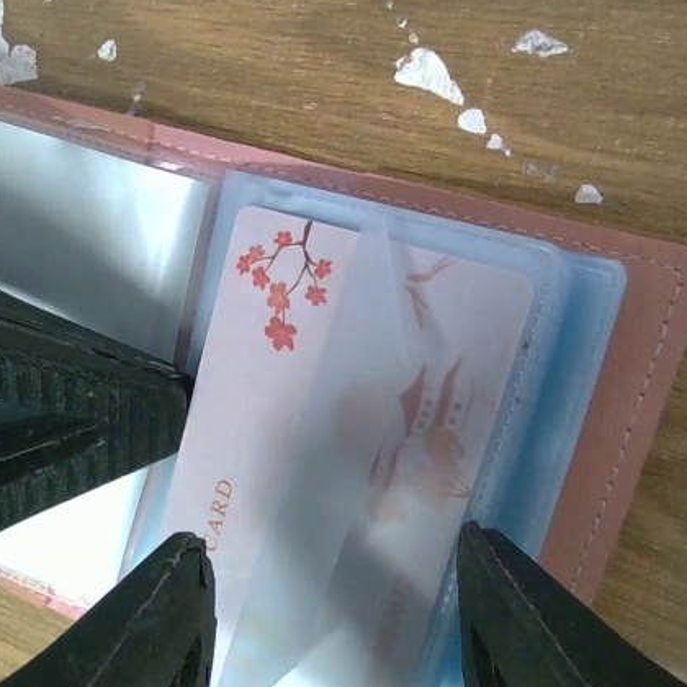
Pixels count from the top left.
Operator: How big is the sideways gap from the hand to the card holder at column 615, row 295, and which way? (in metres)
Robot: right by 0.042
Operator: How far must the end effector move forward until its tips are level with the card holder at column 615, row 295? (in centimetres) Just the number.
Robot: 1.7
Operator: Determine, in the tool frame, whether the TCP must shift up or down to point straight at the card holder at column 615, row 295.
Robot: up
